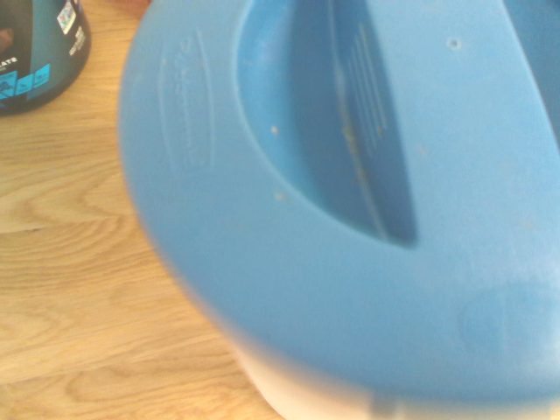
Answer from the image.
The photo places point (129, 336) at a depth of 0.329 metres.
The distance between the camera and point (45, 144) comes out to 0.394 metres.
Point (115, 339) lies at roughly 0.328 metres from the camera.
